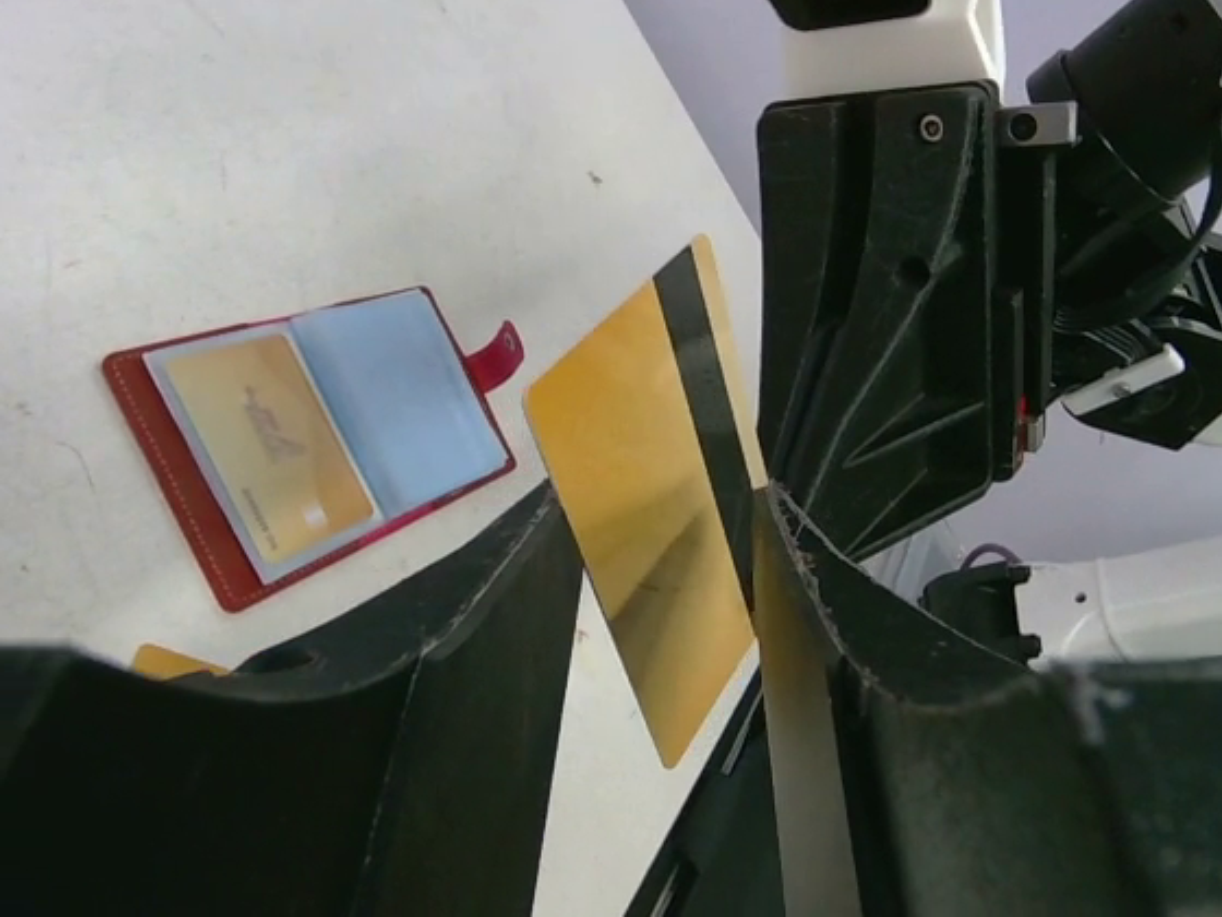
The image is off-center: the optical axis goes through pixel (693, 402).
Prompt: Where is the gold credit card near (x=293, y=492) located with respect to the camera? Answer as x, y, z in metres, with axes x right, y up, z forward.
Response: -0.157, -0.035, 0.334

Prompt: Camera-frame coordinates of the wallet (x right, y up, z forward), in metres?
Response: -0.159, -0.013, 0.347

